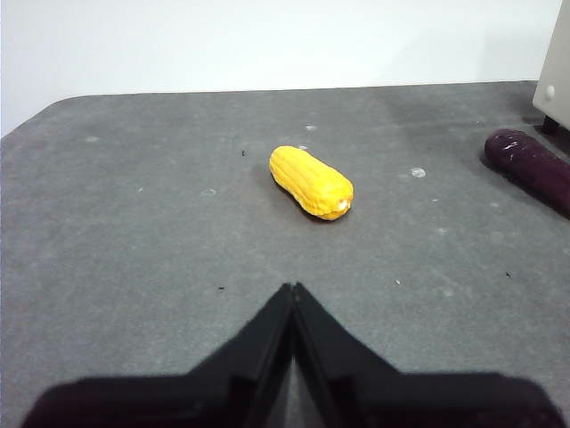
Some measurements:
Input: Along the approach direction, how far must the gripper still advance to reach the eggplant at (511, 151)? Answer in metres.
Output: The approach depth from the fingertips to the eggplant at (511, 151) is about 0.313 metres.
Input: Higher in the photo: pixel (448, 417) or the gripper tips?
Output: The gripper tips are higher in the photo.
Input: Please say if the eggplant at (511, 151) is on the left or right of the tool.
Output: To grasp the eggplant at (511, 151), the jaws have to slide right.
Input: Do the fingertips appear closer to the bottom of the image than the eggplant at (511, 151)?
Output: Yes.
